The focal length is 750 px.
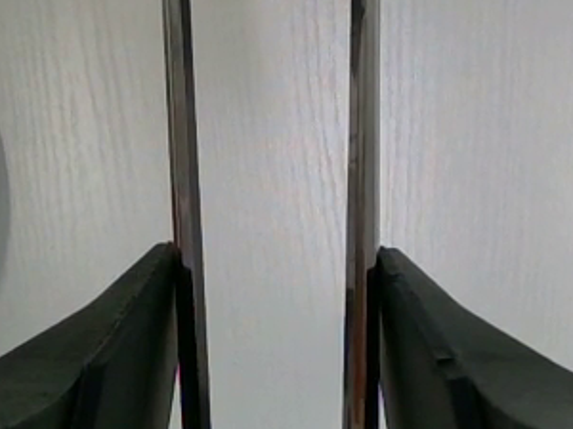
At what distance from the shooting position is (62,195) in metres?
0.285

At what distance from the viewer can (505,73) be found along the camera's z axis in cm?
27.9

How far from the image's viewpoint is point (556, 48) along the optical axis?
277 mm

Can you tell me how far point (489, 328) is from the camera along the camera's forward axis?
0.102 metres

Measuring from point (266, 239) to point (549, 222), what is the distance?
0.115 metres

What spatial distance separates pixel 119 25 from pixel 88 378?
0.203m

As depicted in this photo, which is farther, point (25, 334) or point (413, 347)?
point (25, 334)

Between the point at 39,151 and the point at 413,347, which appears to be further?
the point at 39,151

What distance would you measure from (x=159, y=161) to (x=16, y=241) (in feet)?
0.212

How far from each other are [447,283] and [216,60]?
131mm

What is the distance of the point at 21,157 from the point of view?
0.278 m

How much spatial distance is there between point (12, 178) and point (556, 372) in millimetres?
238

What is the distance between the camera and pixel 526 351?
3.70 inches

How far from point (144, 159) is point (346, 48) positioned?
3.41 inches

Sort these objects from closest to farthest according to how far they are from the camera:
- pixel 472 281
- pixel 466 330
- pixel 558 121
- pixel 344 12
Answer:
pixel 466 330 → pixel 344 12 → pixel 558 121 → pixel 472 281

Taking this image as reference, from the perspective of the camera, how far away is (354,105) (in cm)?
28.0

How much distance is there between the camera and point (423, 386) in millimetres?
100

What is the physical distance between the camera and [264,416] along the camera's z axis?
0.326 m

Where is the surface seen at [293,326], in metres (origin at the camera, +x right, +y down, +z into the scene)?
(0.003, 0.046, 0.311)

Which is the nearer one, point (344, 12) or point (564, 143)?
point (344, 12)

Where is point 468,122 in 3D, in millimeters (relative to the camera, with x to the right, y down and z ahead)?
(70, -36, 286)

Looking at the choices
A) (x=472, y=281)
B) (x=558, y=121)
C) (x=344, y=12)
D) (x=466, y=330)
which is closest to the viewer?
(x=466, y=330)

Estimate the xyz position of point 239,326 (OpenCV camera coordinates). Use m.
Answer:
(-0.019, 0.046, 0.310)
